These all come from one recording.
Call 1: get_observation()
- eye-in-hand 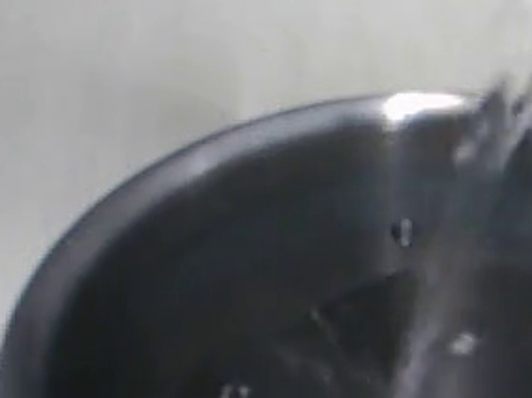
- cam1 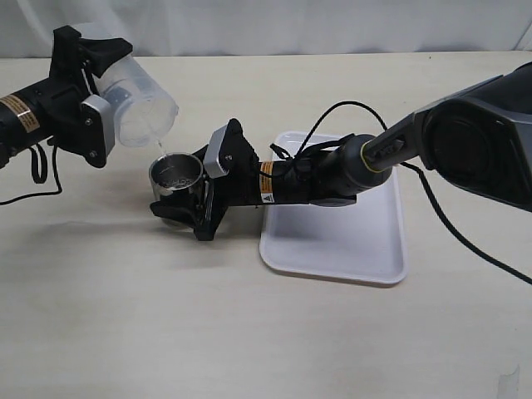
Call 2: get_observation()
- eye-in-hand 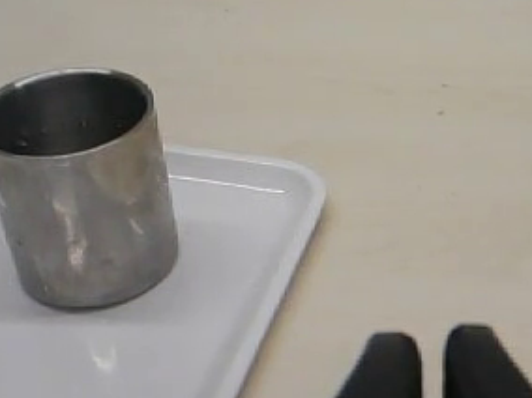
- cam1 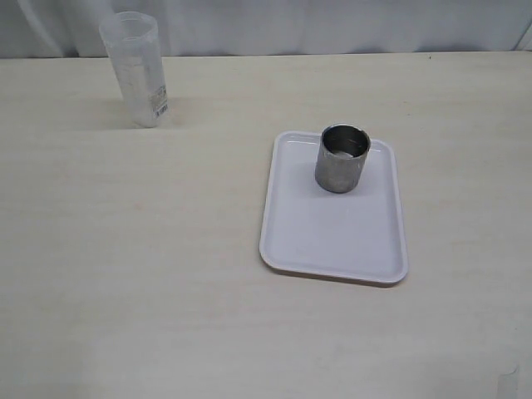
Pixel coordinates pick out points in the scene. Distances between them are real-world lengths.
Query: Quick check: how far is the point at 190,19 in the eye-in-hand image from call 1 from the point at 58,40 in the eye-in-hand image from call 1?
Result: 46 mm
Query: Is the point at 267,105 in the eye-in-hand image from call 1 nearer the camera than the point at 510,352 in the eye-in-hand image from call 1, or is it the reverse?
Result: The point at 510,352 in the eye-in-hand image from call 1
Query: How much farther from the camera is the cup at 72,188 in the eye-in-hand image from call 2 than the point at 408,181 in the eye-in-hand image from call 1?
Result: 263 mm
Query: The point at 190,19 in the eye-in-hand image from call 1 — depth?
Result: 340 mm
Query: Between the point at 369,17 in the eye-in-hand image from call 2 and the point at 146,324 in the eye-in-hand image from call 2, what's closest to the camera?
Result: The point at 146,324 in the eye-in-hand image from call 2
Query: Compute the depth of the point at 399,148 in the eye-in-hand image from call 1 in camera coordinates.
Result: 110 mm
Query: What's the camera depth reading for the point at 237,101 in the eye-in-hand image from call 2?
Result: 557 mm
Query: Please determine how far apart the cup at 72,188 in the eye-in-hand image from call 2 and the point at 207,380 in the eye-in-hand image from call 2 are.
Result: 92 mm
